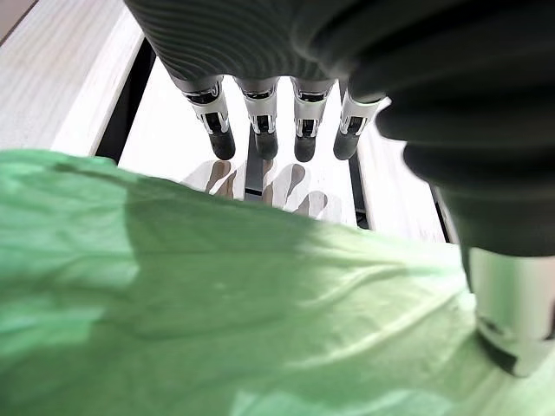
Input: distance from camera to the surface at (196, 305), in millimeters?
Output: 90 mm
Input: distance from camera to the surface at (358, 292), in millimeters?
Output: 110 mm
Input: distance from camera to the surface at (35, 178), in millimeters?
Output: 122 mm
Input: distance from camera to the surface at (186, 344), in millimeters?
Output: 79 mm
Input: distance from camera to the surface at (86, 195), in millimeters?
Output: 117 mm
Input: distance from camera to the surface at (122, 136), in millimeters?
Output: 173 mm
